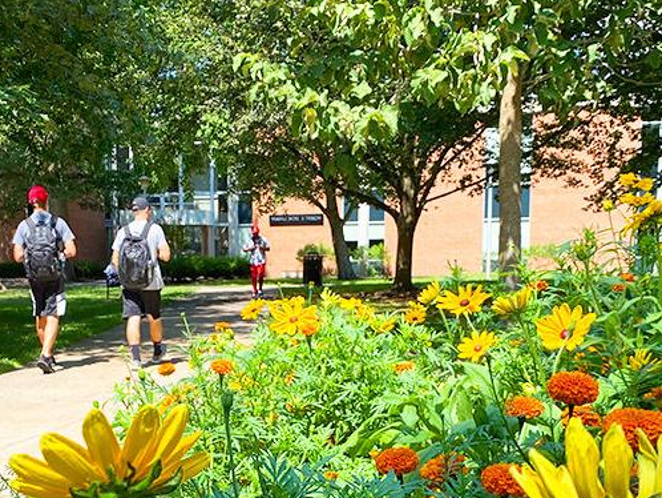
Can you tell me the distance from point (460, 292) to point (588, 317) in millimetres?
1107

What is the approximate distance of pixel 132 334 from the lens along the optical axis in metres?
7.35

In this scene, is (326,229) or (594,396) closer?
(594,396)

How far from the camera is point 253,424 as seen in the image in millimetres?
2755

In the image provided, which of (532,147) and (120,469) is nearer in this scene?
(120,469)

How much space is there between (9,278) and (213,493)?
123 ft

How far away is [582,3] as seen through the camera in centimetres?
576

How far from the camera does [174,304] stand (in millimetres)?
17840

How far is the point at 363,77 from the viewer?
246 inches

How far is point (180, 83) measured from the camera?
1405cm

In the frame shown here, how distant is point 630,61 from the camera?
9.19 metres

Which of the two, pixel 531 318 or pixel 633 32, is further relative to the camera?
pixel 633 32

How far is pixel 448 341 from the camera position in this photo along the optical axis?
359 cm

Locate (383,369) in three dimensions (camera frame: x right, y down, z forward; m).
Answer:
(0.24, 0.55, 3.40)

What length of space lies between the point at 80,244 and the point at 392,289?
25558 mm

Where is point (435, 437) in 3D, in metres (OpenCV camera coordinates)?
(0.35, 0.64, 2.52)

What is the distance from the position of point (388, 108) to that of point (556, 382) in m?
3.97

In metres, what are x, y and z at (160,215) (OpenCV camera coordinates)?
(-9.30, -1.84, 39.60)

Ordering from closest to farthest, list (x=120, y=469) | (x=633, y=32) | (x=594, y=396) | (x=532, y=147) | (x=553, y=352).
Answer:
1. (x=120, y=469)
2. (x=594, y=396)
3. (x=553, y=352)
4. (x=633, y=32)
5. (x=532, y=147)

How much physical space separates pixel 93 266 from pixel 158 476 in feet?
121

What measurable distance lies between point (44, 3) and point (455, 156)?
1151 centimetres

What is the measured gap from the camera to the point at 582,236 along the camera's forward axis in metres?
3.88

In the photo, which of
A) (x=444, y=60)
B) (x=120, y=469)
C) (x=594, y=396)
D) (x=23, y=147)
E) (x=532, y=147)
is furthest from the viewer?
(x=532, y=147)
